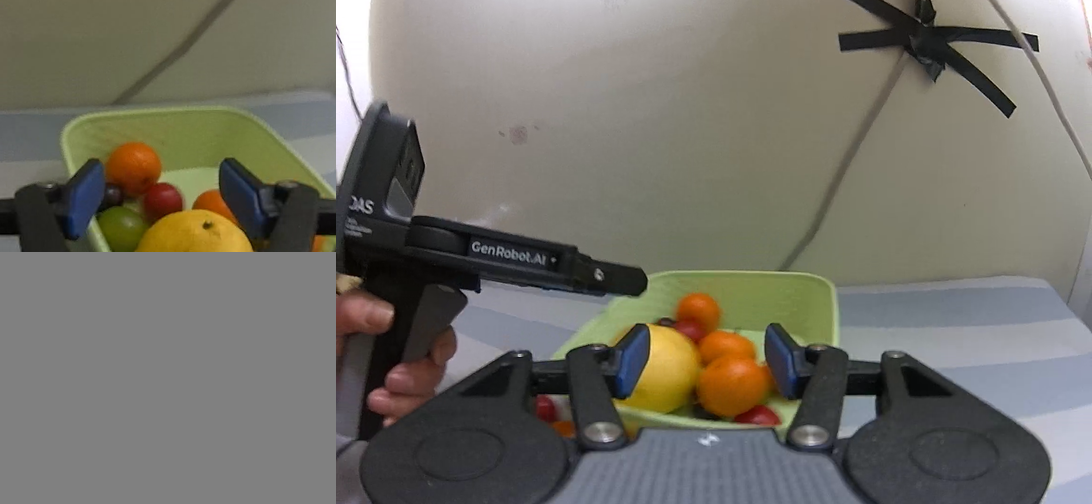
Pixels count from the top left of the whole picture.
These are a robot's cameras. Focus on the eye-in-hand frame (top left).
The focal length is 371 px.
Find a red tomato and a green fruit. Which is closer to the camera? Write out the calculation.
Red tomato: at (162, 198), depth ~ 23.1 cm
Green fruit: at (123, 227), depth ~ 20.1 cm
Compare the depths: 20.1 < 23.1
Closer: green fruit
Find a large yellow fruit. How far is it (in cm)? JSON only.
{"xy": [195, 243], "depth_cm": 17.1}
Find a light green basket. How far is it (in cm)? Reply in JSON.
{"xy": [188, 125], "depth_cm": 30.0}
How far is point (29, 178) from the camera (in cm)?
25.3
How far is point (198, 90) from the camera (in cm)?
42.5
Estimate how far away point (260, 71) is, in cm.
46.0
